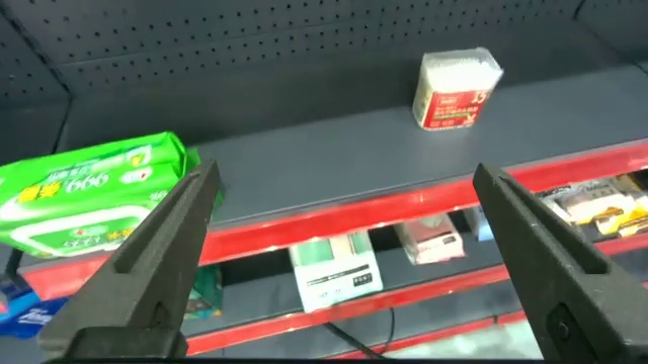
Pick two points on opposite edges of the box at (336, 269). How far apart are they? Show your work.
True span ~ 17.1 cm
Endpoints: (297, 279), (375, 260)
Span in the image = sqrt((375 - 297)**2 + (279 - 260)**2) = 80 px
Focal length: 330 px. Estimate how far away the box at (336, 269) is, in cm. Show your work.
Depth = focal length * true span / span in the image = 330 * 17.1 / 80 = 70.5 cm
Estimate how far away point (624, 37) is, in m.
0.547
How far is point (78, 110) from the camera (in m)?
0.515
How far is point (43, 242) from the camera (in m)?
0.310
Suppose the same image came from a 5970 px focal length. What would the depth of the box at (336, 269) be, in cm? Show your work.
Depth = focal length * true span / span in the image = 5970 * 17.1 / 80 = 1276.1 cm
